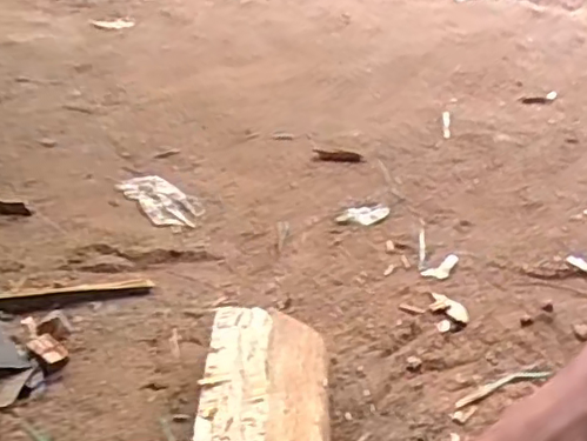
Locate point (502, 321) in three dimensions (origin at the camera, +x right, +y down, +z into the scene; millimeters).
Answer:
(202, 97, 690)

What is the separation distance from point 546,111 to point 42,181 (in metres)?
0.756

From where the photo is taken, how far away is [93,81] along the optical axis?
110.0 cm

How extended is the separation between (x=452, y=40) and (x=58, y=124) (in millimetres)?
766

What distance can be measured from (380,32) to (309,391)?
99.0 cm

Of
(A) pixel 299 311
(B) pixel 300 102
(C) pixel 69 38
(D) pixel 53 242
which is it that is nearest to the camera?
(A) pixel 299 311

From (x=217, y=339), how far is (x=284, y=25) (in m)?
0.904

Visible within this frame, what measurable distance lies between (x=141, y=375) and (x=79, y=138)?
0.444 meters

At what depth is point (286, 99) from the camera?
1.068m

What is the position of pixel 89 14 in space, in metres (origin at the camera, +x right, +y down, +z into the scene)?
(-0.401, -0.405, 1.390)

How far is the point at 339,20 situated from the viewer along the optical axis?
4.773 feet

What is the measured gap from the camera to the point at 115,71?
113.5cm

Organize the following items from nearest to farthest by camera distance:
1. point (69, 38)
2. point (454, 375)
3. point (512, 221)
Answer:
1. point (454, 375)
2. point (512, 221)
3. point (69, 38)

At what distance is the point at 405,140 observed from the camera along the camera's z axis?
1.002 metres

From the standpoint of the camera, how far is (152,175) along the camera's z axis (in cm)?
88.3

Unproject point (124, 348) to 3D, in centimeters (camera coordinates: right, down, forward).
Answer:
(-15.0, 11.3, 63.1)

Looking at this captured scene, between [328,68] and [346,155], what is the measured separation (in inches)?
10.89

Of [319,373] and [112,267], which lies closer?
[319,373]

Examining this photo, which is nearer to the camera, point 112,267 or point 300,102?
point 112,267

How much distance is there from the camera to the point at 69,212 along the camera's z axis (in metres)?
0.815

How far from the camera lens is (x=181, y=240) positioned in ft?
2.541

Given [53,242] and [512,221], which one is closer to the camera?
[53,242]

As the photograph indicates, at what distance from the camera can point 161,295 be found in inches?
27.41
